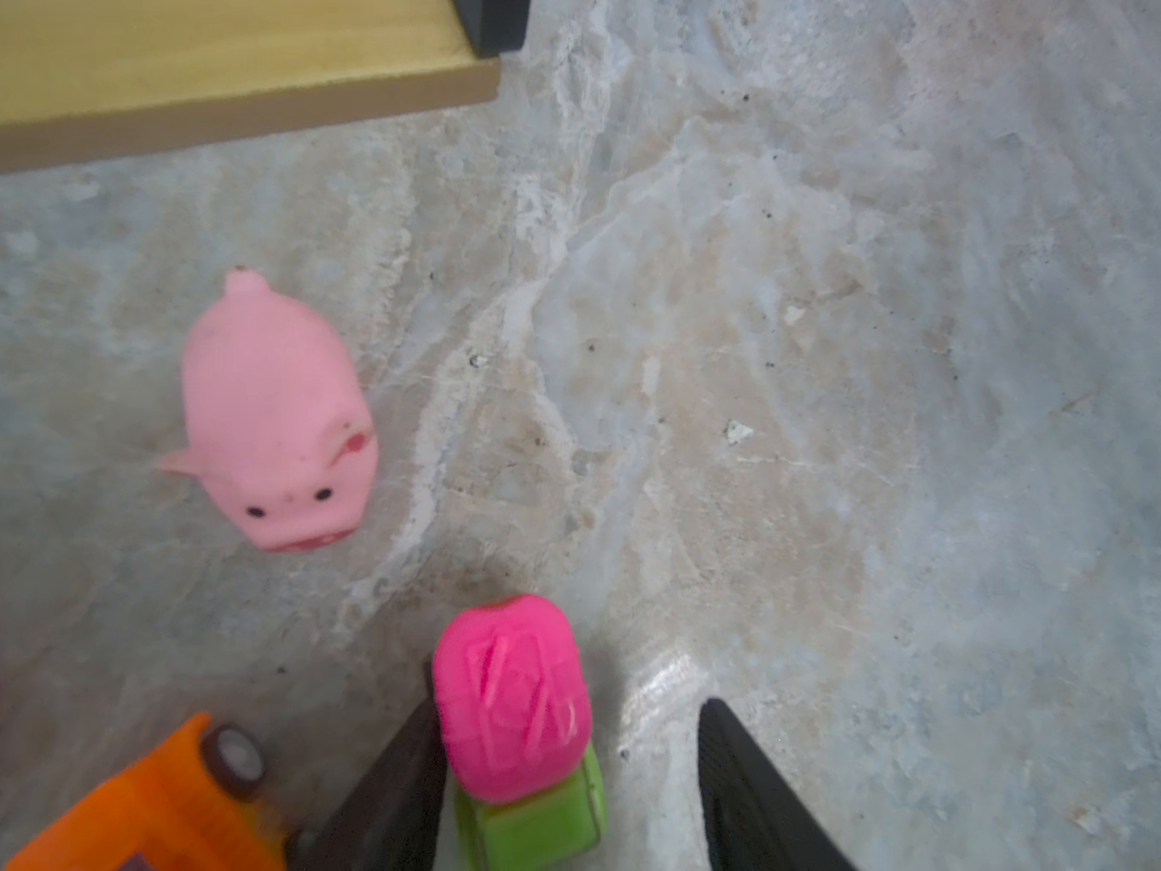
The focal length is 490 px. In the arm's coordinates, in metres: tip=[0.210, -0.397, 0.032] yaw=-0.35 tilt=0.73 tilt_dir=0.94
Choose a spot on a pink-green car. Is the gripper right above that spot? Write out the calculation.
Pink-green car: at (513, 701)
Where the gripper would land: (568, 728)
Error right in the picture ≈ -0.013 m
Error up in the picture ≈ 0.008 m
Picture right, in the arm's axes = (cos(yaw), sin(yaw)) = (cos(-0.35), sin(-0.35)) = (0.939, -0.343)
Picture up, in the arm's axes = (-sin(yaw), cos(yaw)) = (0.343, 0.939)
Move = error right · picture right + error up · picture up = -0.013 · (0.939, -0.343) + 0.008 · (0.343, 0.939) = (-0.009, 0.012) m
New position = tip + move = (0.210, -0.397) + (-0.009, 0.012) = (0.201, -0.385) m
Distance to move = √((-0.009)² + 0.012²) = 0.015 m
Lined up (within 0.02 m)? 0.015 < 0.02, so yes
